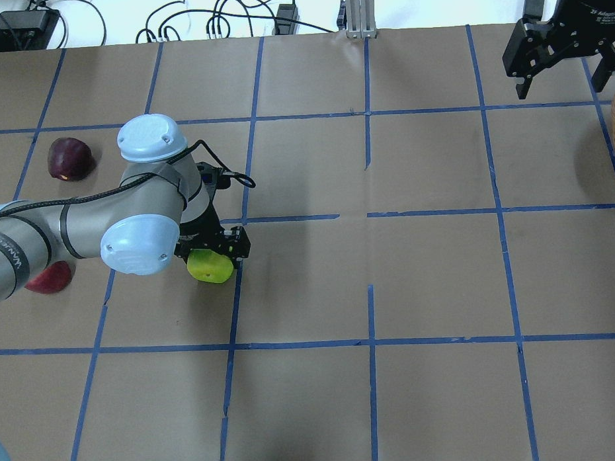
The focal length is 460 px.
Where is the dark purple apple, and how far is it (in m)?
(69, 159), 0.912 m
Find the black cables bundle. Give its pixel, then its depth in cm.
(217, 18), 118.6 cm
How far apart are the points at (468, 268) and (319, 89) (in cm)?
50.4
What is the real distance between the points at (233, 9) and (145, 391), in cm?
97.3
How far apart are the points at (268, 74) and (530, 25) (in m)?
0.694
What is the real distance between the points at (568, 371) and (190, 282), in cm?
66.8
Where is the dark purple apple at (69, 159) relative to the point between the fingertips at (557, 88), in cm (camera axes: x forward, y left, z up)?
34.5, 81.6, -3.9
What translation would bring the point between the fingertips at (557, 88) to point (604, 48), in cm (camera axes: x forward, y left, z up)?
-8.1, -1.4, 1.9
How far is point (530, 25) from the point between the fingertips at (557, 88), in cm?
11.8
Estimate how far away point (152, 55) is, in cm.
109.0
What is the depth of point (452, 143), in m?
0.940
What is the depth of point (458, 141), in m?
0.941
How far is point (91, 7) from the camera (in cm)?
128.5
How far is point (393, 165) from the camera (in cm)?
92.6
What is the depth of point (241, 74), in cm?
104.3
